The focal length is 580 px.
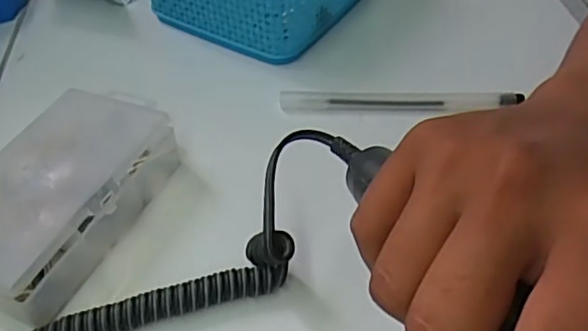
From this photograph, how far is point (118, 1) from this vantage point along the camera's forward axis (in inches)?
17.20

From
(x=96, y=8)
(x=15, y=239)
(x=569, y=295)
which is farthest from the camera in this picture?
(x=96, y=8)

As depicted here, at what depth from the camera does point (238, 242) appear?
0.975 feet

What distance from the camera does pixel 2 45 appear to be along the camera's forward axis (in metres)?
0.411

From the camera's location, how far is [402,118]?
347mm

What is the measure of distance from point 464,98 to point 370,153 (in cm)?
13.0

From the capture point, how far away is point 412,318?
0.542ft

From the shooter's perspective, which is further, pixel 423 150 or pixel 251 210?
pixel 251 210

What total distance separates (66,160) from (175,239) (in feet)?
0.221

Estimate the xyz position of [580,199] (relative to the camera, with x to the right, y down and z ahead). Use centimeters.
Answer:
(7.2, 0.8, 15.0)

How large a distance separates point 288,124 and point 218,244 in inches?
3.47

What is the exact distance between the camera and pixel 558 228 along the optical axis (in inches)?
5.93

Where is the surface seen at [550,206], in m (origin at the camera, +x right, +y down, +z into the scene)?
(0.066, 0.010, 0.153)

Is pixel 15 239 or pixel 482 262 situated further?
pixel 15 239

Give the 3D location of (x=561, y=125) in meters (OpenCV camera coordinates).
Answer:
(0.087, -0.013, 0.191)

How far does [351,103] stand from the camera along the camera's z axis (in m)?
0.349

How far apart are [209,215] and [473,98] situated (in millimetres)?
169

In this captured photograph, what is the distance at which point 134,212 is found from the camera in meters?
0.300

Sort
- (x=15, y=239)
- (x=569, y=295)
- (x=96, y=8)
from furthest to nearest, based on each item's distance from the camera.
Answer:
(x=96, y=8) → (x=15, y=239) → (x=569, y=295)

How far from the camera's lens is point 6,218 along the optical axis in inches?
10.39

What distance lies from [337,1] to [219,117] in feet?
0.409

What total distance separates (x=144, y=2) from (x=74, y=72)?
81 millimetres

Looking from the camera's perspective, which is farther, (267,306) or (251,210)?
(251,210)
